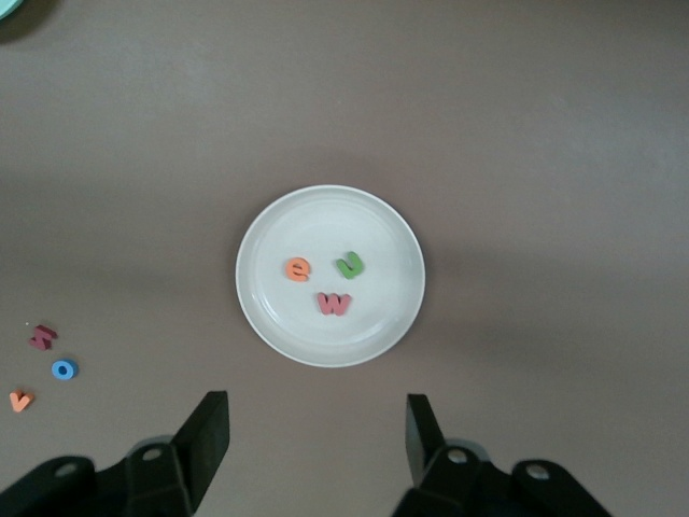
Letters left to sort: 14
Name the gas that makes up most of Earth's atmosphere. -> Nitrogen
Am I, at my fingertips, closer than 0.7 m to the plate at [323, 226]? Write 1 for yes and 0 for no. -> 1
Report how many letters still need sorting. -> There are 14 letters left to sort.
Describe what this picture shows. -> A view from above of a white plate holding three colourful letters, with more small letter or number shapes on the grey-brown surface to the left and two black gripper fingers at the bottom.
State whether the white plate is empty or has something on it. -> The white plate has a few small letters on it.
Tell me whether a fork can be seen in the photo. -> No, no fork is visible.
